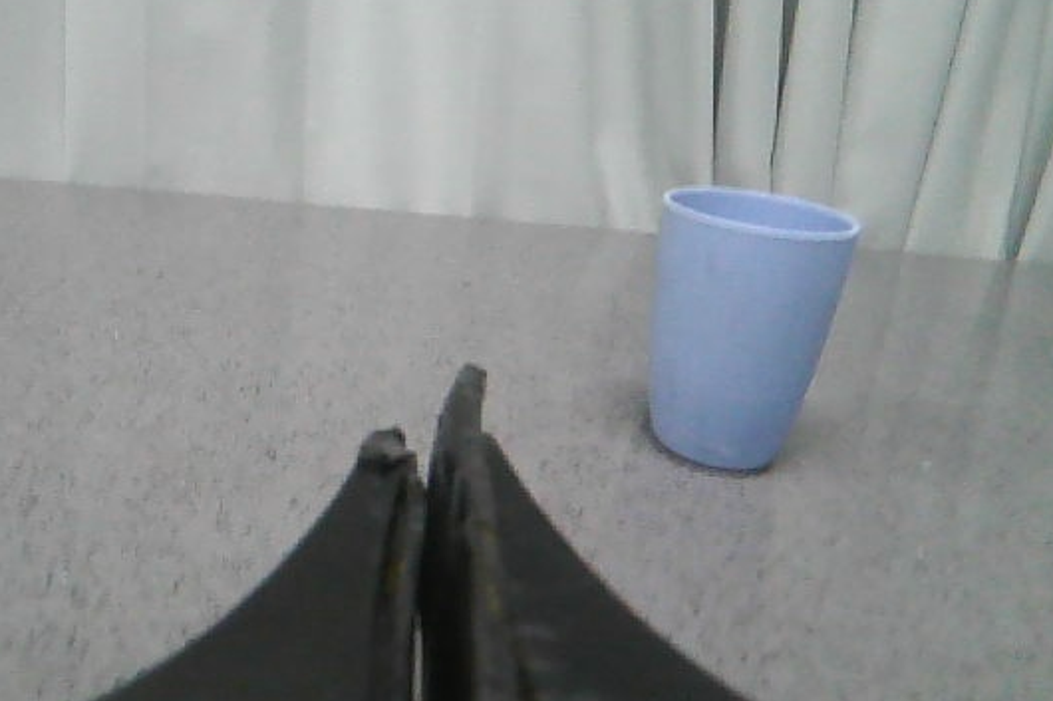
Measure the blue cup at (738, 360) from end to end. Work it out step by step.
Real span ≈ 12.4 cm
Endpoints: (722, 468), (765, 193)
Span in pixels = √((765 - 722)² + (468 - 193)²) = 278 px
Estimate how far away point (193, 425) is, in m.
0.40
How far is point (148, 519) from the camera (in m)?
0.33
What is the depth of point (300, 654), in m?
0.07
